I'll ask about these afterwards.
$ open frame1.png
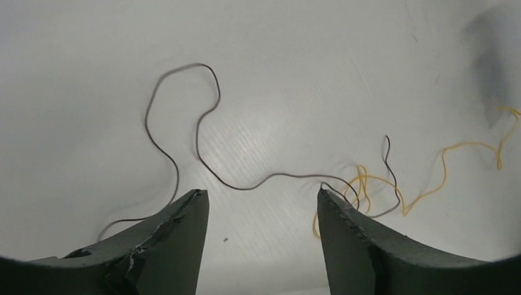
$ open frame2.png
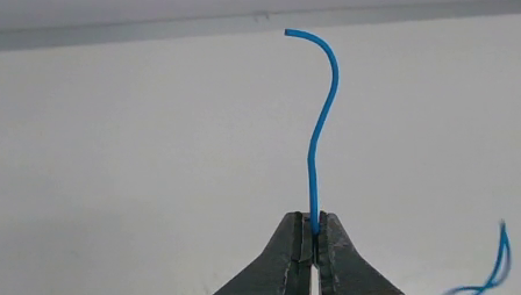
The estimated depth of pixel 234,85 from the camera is 48.6 cm.
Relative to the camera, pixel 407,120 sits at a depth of 50.3 cm.
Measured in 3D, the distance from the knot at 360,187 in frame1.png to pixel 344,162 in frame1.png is 4.2 cm.
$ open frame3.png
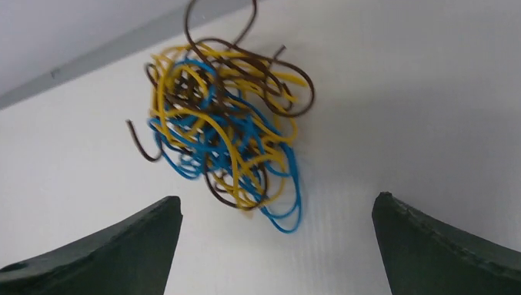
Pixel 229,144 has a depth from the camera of 15.4 cm.
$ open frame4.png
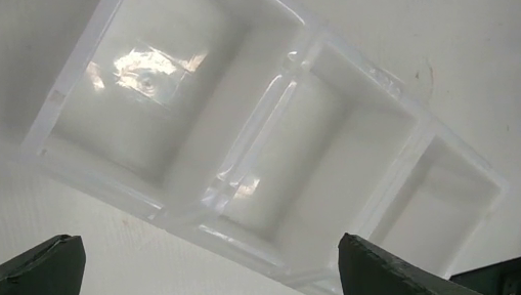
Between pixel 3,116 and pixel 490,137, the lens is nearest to pixel 3,116.
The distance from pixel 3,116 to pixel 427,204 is 38.5 cm.
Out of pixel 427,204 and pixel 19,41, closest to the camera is pixel 19,41.
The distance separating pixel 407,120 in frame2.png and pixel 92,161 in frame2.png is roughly 30.1 cm.
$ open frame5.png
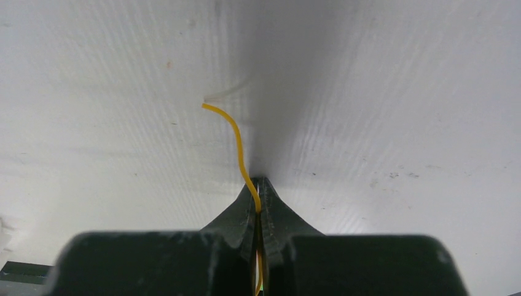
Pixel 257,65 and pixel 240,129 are 3.4 cm apart.
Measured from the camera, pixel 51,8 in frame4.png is 29.9 cm away.
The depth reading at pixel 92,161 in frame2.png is 44.8 cm.
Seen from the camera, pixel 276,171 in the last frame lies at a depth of 14.0 cm.
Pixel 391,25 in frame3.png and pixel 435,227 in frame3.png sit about 8.9 cm from each other.
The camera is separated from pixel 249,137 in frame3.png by 15.9 cm.
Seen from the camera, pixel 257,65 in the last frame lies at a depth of 9.4 cm.
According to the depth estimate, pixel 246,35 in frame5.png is 8.6 cm from the camera.
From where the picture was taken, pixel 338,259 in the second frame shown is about 10.0 cm away.
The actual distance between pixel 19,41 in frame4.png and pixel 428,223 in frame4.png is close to 38.6 cm.
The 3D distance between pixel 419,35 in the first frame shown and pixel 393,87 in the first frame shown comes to 9.0 cm.
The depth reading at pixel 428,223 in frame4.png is 43.8 cm.
